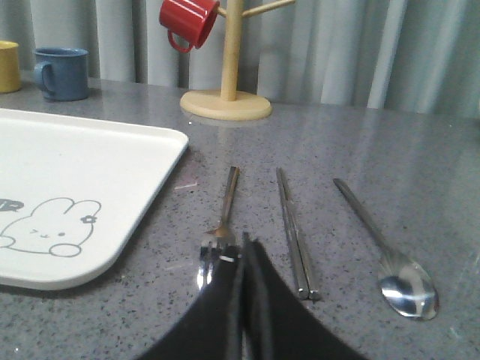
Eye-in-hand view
Estimate how far the fork near (215, 240) sits to the left or right of the gripper tips. I need it in inches.
Answer:
left: 0.8
Quick one: lateral offset from the jaws to the slim metal utensil near (305, 279), in inches?
Answer:
right: 1.6
How far is it from the fingertips to the spoon near (407, 288), in inches? Number only.
Answer:
6.7
How much do I need to move up or down, in my own frame, to center the gripper on the slim metal utensil near (305, 279), in inches?
Answer:
down: 3.2
